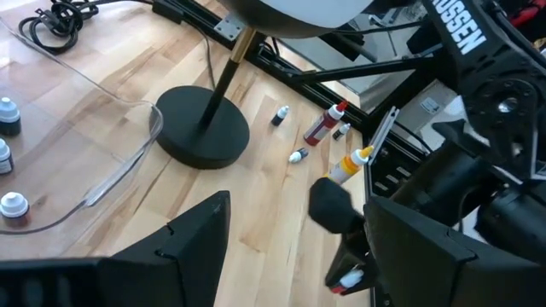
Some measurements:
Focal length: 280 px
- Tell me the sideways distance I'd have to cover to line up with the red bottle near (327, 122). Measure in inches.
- From here, 3 inches to the right.
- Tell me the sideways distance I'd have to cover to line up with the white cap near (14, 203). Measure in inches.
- From here, 9 inches to the left.
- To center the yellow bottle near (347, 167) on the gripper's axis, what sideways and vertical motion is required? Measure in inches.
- The gripper should go 5 inches to the right and 5 inches down.
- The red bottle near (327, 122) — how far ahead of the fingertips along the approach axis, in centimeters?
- Still 43 centimeters.
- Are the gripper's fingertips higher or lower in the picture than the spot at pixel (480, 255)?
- The gripper's fingertips are higher in the picture.
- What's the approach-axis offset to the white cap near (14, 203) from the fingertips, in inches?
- The white cap near (14, 203) is 5 inches ahead.
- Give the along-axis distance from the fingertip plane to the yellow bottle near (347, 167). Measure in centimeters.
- 35 centimeters in the pointing direction.
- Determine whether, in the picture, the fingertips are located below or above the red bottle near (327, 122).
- In the picture, the fingertips are below the red bottle near (327, 122).
